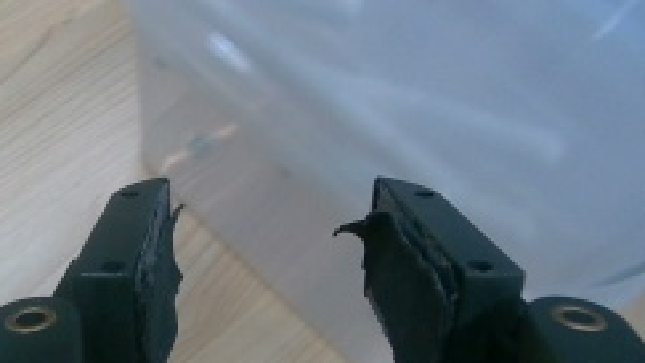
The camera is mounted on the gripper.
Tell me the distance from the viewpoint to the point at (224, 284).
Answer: About 25.0 cm
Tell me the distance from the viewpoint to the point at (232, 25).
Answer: About 17.2 cm
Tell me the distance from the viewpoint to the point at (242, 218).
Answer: About 24.0 cm
